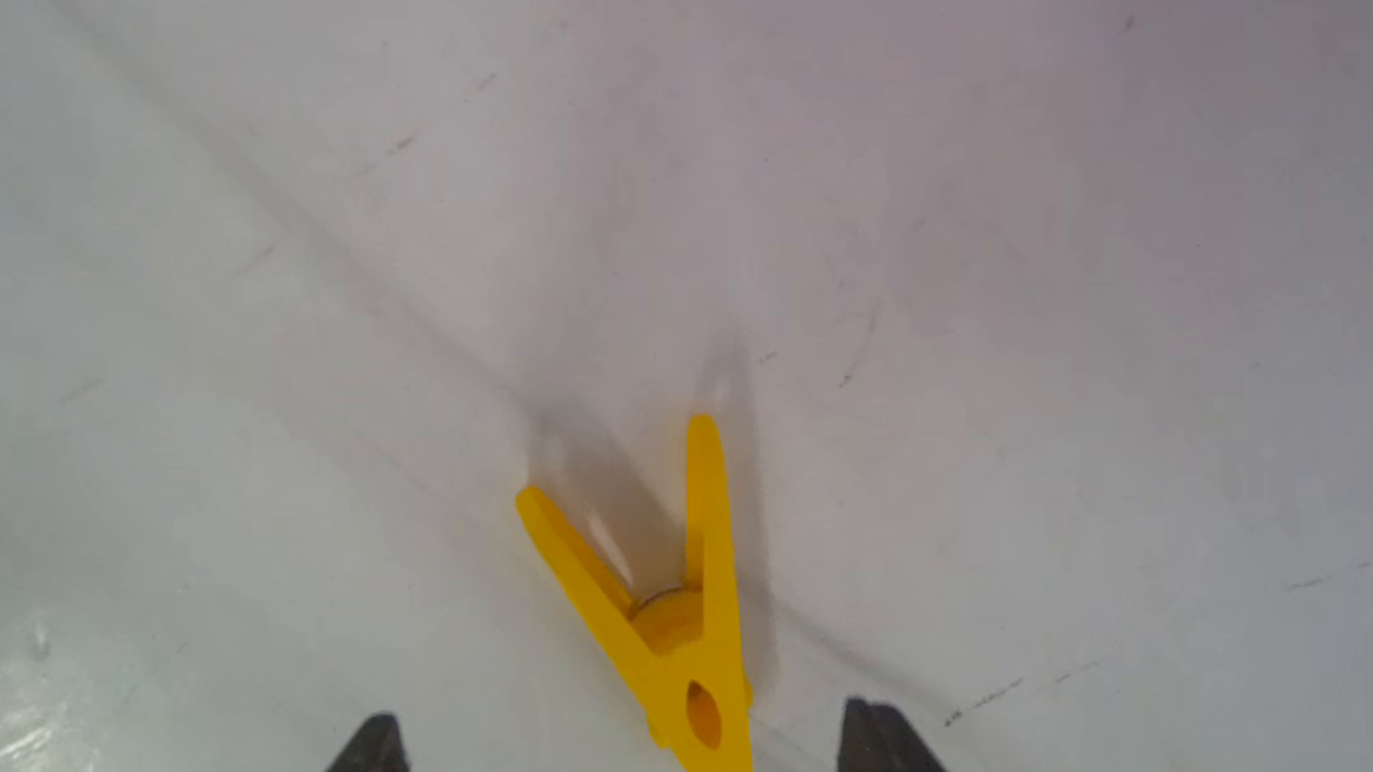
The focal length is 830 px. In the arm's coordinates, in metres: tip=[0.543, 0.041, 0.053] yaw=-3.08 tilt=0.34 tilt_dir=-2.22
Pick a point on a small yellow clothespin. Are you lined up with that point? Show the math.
Small yellow clothespin: pixel (671, 642)
Going straight down, the gripper lands at: (547, 572)
Error right in the picture ≈ 0.017 m
Error up in the picture ≈ -0.010 m
Picture right, in the arm's axes = (cos(yaw), sin(yaw)) = (cos(-3.08), sin(-3.08)) = (-0.998, -0.062)
Picture up, in the arm's axes = (-sin(yaw), cos(yaw)) = (0.062, -0.998)
Move = error right · picture right + error up · picture up = 0.017 · (-0.998, -0.062) + (-0.010) · (0.062, -0.998) = (-0.018, 0.009) m
Goal = tip + move = (0.543, 0.041) + (-0.018, 0.009) = (0.525, 0.050) m
Distance to move = √((-0.018)² + 0.009²) = 0.02012 m
Lined up (within 0.02 m)? 0.02012 ≥ 0.02, so no
